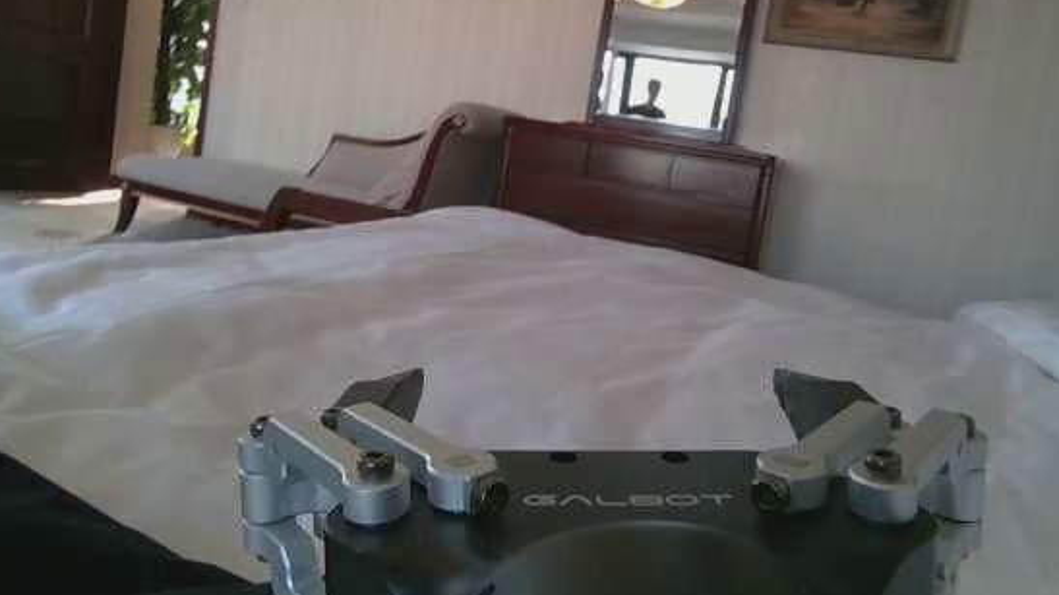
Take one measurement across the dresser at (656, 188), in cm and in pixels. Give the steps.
Real size ≈ 114.4 cm
Edge pixels: (504, 156), (769, 212)
Apparent size = sqrt((769 - 504)^2 + (212 - 156)^2) = 271 px
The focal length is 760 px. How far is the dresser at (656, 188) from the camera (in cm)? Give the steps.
Distance from the camera = focal length * real size / apparent size = 760 * 114.4 / 271 = 320.8 cm
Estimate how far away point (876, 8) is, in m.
3.244
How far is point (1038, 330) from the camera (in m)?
1.079
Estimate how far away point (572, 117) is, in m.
3.711
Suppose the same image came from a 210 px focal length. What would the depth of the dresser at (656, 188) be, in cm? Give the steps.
Distance from the camera = focal length * real size / apparent size = 210 * 114.4 / 271 = 88.6 cm
